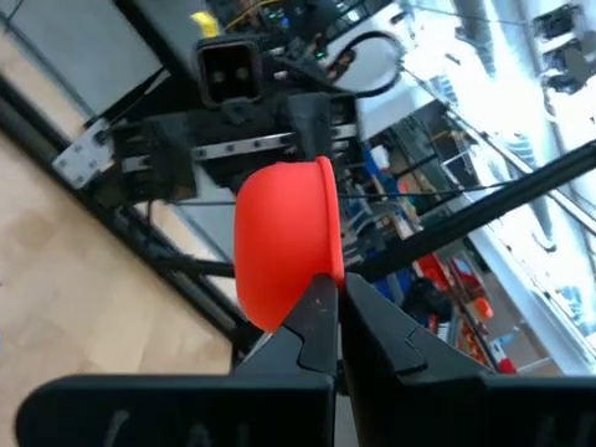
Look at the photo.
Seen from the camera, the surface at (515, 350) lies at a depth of 4.50 m.
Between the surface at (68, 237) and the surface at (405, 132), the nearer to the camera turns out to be the surface at (68, 237).
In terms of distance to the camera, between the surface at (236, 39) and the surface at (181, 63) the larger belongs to the surface at (181, 63).
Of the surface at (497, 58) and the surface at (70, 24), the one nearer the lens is the surface at (70, 24).
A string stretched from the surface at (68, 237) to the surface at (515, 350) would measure 5.03 m.
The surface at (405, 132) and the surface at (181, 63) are 5.03 m apart.
